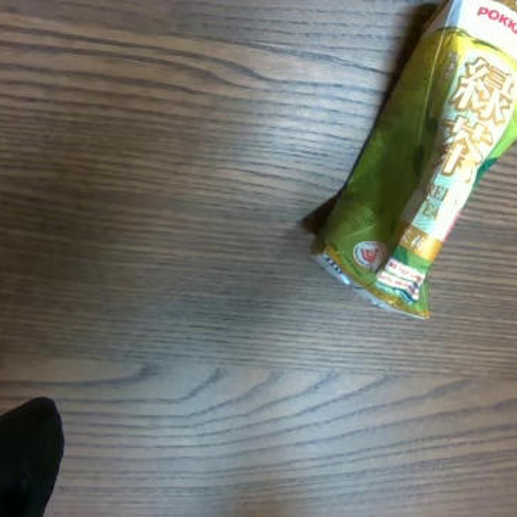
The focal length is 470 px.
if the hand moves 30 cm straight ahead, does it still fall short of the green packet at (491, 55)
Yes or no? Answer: no
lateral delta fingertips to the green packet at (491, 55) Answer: right by 0.073 m
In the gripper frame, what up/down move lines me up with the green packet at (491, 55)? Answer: up by 0.065 m
